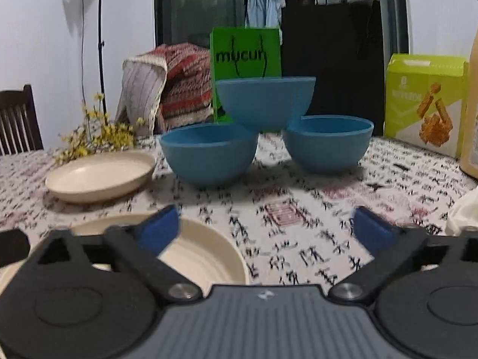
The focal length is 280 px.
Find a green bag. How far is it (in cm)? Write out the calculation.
Position in the image: (239, 53)
Edge pixels: (211, 75), (281, 72)
Size in pixels = √((281 - 211)² + (75 - 72)²) = 70 px
Actual size ≈ 17.6 cm
Depth = focal length × actual size / size in pixels = 280 × 17.6 / 70 = 70.4 cm
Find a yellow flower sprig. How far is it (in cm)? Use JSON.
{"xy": [99, 134], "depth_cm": 58.8}
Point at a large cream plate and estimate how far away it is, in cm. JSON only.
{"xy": [204, 255], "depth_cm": 22.6}
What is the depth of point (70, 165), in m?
0.426
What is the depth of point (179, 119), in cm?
121.0
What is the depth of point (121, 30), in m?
1.748
